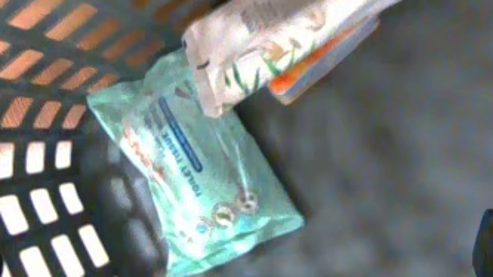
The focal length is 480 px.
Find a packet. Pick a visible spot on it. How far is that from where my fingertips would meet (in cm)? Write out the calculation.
Where the fingertips would meet: pixel (236, 241), depth ≈ 9.5 cm
Packet: pixel (218, 194), depth ≈ 26.7 cm
Forward = object depth - fingertip depth = 26.7 - 9.5 = 17.2 cm
Right of the fingertips ≈ -1.2 cm
Down from the fingertips ≈ 3.5 cm
Distance = sqrt(forward^2 + right^2 + down^2) = sqrt(17.2^2 + (-1.2)^2 + 3.5^2) = 17.6 cm
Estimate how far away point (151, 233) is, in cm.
30.0
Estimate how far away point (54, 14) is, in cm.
21.8
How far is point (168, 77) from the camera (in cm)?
29.2
